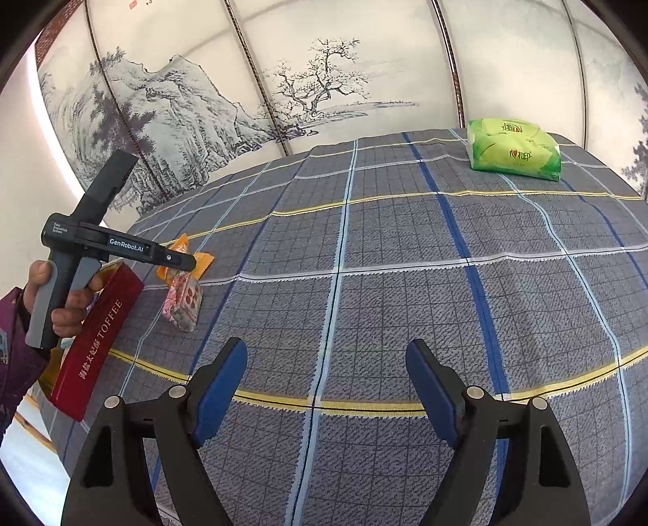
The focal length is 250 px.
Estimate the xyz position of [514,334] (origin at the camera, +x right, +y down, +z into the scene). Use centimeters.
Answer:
(11.7, 3.7, 11.7)

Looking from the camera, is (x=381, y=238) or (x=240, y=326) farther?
(x=381, y=238)

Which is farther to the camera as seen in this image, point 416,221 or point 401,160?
point 401,160

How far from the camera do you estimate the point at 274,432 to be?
12.2 centimetres

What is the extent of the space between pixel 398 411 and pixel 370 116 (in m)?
0.642

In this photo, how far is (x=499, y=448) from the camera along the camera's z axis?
0.077m

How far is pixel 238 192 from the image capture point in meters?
0.442

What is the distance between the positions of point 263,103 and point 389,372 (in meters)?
0.703

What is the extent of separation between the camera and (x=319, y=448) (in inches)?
4.31

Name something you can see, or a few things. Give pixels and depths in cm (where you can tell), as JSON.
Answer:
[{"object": "green tissue pack", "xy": [512, 150], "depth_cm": 21.3}, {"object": "red side panel marked TOFFEE", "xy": [97, 340]}]

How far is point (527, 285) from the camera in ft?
0.444

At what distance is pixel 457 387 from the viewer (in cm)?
6.7

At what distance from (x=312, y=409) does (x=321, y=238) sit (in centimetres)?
16.1

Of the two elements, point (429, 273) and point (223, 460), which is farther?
point (429, 273)

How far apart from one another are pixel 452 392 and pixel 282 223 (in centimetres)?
26.1

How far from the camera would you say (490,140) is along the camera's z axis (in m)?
0.226

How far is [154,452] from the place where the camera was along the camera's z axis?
0.387 ft

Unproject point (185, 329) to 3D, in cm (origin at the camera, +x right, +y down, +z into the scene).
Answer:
(-13.0, 5.2, 20.1)
